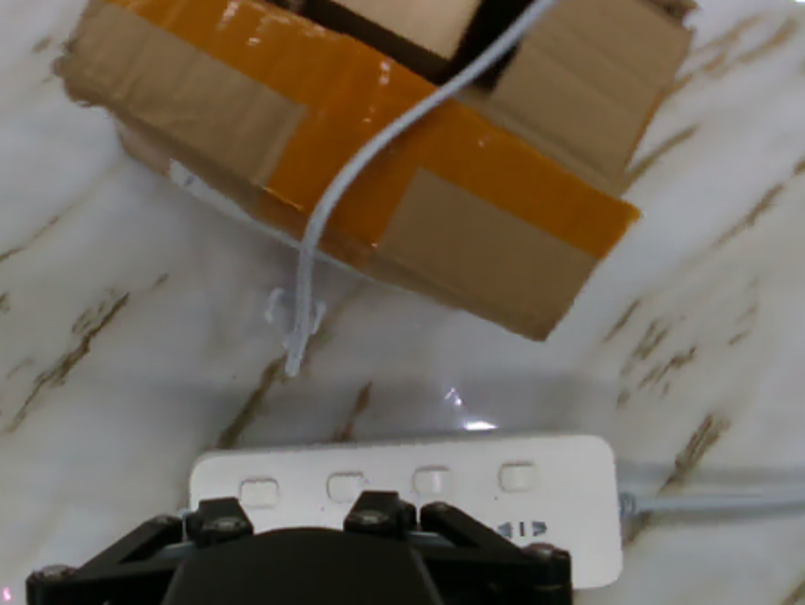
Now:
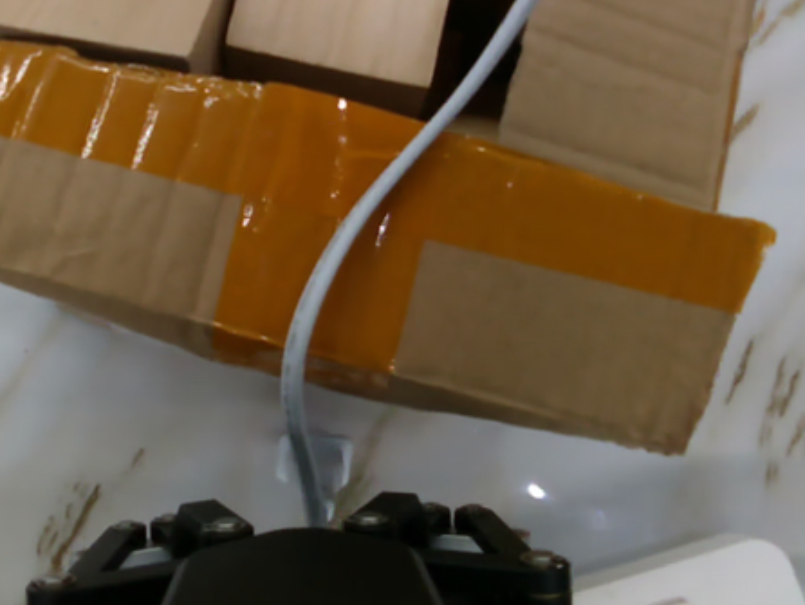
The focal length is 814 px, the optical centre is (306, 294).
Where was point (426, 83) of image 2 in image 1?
[448, 57]
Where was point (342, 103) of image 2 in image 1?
[386, 60]
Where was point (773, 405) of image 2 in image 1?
[639, 350]
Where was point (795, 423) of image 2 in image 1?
[650, 367]
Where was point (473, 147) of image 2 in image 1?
[465, 112]
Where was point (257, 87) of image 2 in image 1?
[334, 34]
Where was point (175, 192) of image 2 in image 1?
[260, 93]
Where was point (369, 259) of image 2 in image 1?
[379, 170]
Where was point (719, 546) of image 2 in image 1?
[567, 436]
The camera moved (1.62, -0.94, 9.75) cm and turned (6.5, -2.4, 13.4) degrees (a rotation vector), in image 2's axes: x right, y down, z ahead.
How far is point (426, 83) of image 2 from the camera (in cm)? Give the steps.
Same point in image 1: (448, 57)
Lens distortion: small
Without the rotation = (448, 57) rotated by (-6.5, 2.4, -13.4) degrees = (431, 123)
Disparity in y = 123 - 83 = 40 px
Pixels from centre = 123 - 294 = -171 px
Depth = (focal length * move down - pixels from centre * move ahead) / disparity = (814 * (-0.94) - (-171) * 9.75) / 40 = (-765.16 - (-1667.25)) / 40 = 902.09 / 40 = 22.6 cm
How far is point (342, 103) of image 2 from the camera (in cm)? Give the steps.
Same point in image 1: (386, 60)
Lens distortion: small
Without the rotation = (386, 60) rotated by (-6.5, 2.4, -13.4) degrees = (373, 140)
Disparity in y = 140 - 103 = 37 px
Pixels from centre = 140 - 294 = -154 px
Depth = (focal length * move down - pixels from centre * move ahead) / disparity = (814 * (-0.94) - (-154) * 9.75) / 37 = (-765.16 - (-1501.5)) / 37 = 736.34 / 37 = 19.9 cm
